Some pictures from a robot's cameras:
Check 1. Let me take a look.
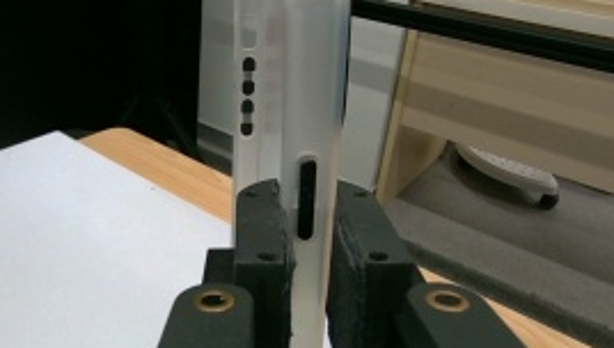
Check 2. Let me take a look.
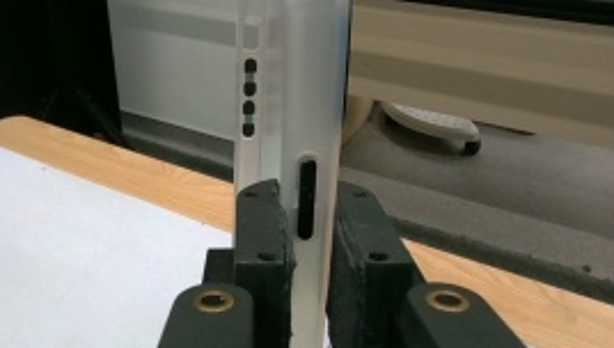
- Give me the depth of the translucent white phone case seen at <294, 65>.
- Maybe 0.07 meters.
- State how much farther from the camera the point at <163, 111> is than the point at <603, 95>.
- 0.59 meters, approximately.
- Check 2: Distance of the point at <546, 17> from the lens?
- 0.90 meters or so.
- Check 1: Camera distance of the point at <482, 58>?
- 1.32 meters from the camera.
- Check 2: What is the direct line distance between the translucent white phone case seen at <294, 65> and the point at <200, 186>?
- That's roughly 0.48 meters.
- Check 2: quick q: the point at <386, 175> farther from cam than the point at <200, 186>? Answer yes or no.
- yes
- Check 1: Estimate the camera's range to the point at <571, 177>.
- I'd estimate 1.32 meters.
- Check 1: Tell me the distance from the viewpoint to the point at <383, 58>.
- 1.43 meters, roughly.
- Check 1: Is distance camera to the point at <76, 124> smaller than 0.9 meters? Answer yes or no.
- no
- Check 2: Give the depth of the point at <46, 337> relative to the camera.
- Around 0.33 meters.
